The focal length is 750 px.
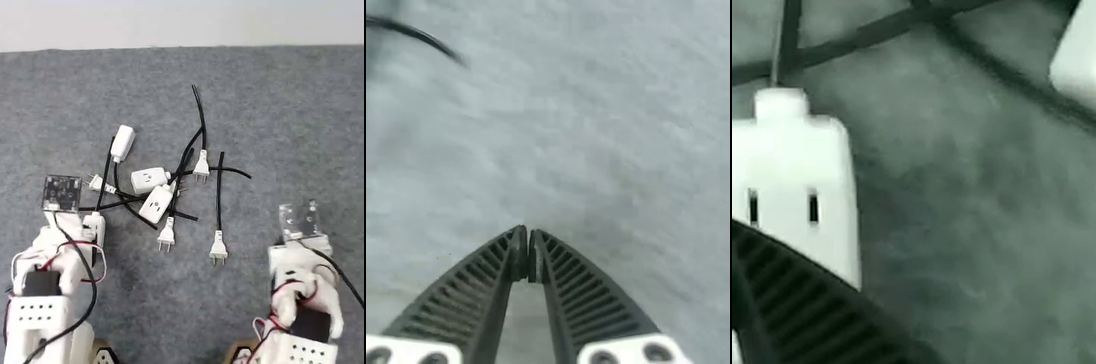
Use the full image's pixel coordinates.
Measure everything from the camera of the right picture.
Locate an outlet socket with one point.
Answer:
[781, 176]

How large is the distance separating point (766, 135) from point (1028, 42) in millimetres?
70

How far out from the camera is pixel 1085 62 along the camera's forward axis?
16.2 cm

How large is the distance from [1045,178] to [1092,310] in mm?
30

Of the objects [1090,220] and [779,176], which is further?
[1090,220]

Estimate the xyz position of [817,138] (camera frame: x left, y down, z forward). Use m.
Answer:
(0.020, -0.009, 0.154)

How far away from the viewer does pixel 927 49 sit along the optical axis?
182mm

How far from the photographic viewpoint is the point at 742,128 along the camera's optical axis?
15.3cm

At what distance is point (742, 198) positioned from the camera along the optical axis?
0.15 metres

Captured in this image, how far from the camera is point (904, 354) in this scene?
0.10 metres

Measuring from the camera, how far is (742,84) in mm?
173

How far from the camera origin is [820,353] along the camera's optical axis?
96 mm

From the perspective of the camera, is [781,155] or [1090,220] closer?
[781,155]

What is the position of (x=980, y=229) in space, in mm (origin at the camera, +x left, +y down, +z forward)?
(-14, 11, 177)

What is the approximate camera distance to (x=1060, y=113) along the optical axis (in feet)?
0.60

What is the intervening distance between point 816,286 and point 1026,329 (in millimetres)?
78

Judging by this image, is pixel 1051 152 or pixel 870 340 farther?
pixel 1051 152
